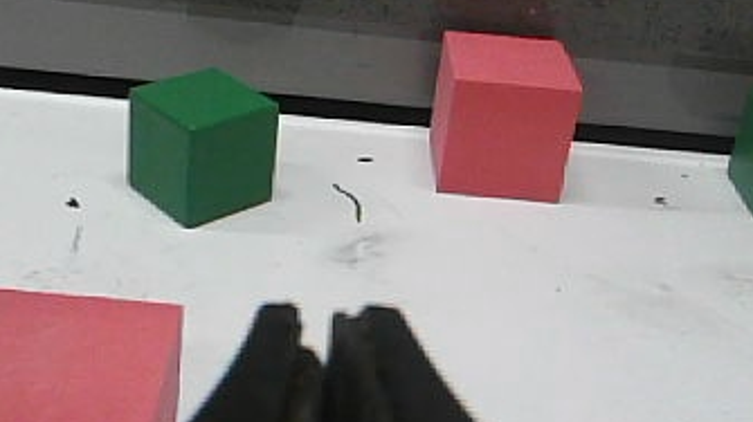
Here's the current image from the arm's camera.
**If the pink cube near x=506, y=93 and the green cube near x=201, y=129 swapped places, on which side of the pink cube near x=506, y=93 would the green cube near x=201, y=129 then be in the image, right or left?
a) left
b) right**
b) right

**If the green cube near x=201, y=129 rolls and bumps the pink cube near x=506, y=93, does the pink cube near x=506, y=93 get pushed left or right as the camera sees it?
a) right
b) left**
a) right

